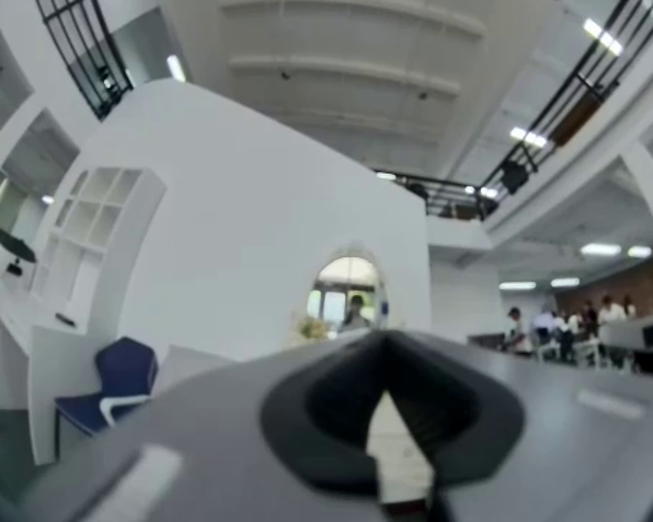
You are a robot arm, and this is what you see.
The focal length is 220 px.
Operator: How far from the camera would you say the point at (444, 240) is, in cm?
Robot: About 277.0 cm
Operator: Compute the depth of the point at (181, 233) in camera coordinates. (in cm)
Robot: About 137.8 cm
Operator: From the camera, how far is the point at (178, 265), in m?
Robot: About 1.314 m
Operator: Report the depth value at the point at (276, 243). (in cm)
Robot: About 131.2 cm
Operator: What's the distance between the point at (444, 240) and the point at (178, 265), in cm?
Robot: About 298.2 cm
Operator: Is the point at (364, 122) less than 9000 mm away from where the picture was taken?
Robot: Yes
